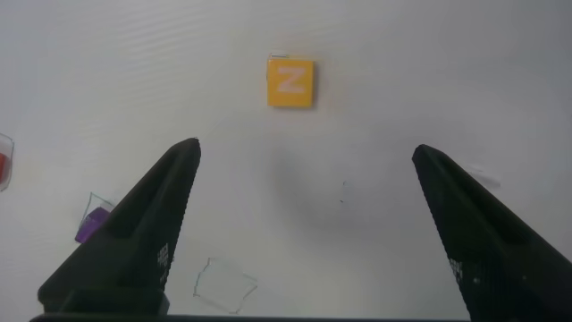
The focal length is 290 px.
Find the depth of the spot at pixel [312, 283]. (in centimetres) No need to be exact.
26 cm

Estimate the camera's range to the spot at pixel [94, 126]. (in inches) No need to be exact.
8 in

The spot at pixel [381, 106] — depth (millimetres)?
206 mm

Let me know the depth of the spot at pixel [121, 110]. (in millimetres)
211 mm

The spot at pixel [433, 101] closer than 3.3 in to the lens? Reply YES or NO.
NO

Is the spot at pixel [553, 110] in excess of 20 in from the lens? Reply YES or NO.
NO

